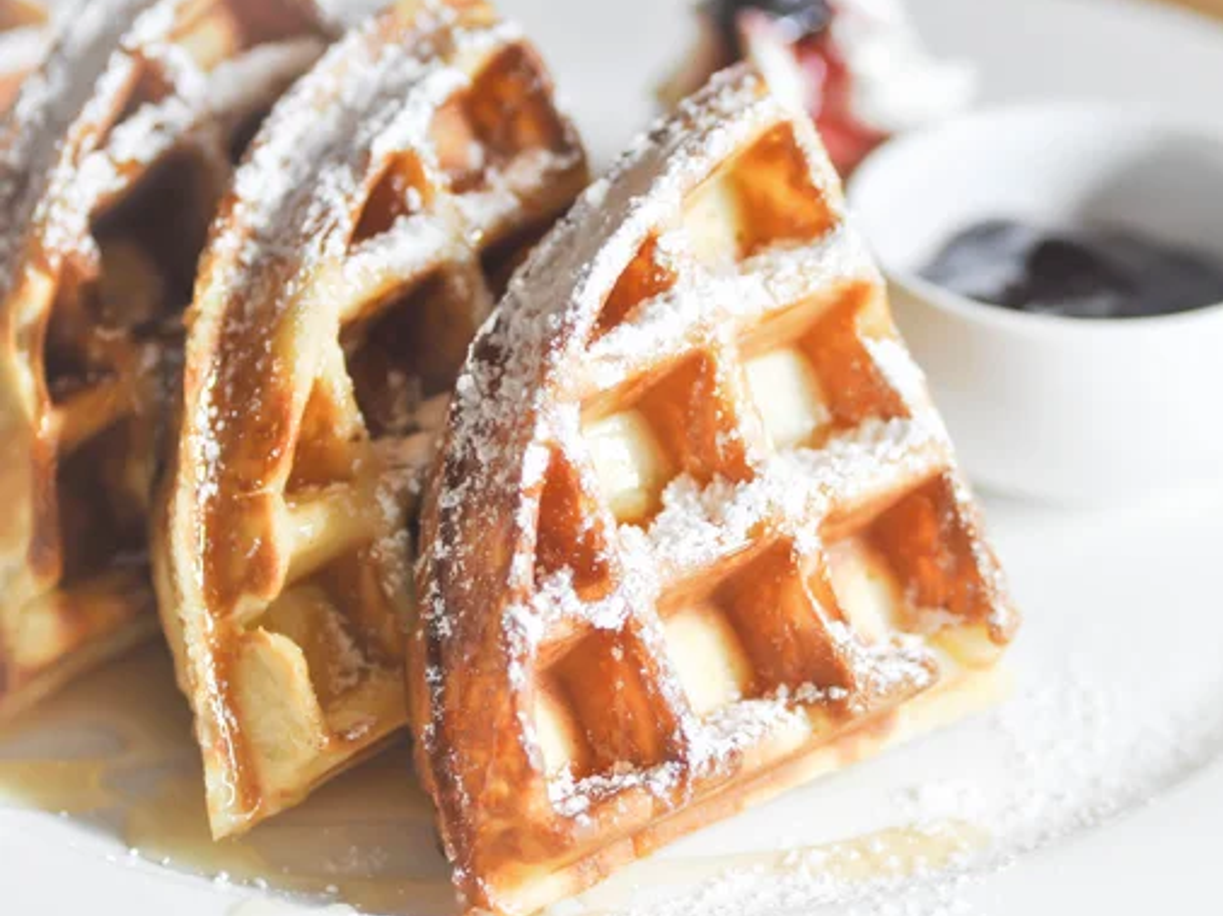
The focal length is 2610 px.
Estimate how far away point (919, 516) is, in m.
0.329
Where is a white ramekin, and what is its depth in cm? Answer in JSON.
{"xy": [1108, 366], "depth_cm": 36.1}
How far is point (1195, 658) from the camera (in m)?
0.355
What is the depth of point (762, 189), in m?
0.326
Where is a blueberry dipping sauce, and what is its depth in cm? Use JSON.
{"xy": [1084, 271], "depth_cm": 38.5}
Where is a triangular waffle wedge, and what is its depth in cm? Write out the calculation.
Position in the image: (685, 518)
Edges: (576, 888), (793, 119)
Span in the image = sqrt((793 - 576)^2 + (888 - 119)^2) = 799 px
True span ≈ 9.6 cm
Distance from the camera = focal length * true span / span in the image = 2610 * 9.6 / 799 = 31.4 cm
